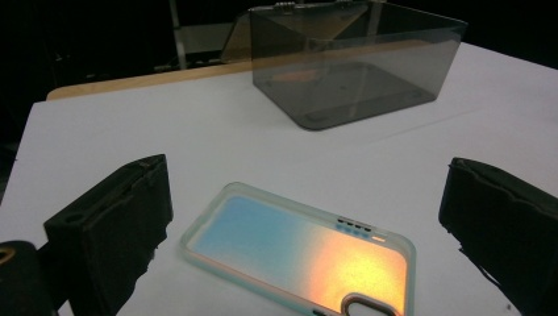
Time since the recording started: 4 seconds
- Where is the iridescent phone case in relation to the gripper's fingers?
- The phone case is lying on the table between the two black gripper fingers.
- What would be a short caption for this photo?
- Gripper above an iridescent phone case
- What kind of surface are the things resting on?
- They are resting on a white tabletop.
- depth of the box at pixel (355,62)
I need it in inches. Format: JSON
- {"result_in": 11.3}
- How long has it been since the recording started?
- It has been 4 seconds since the recording started.
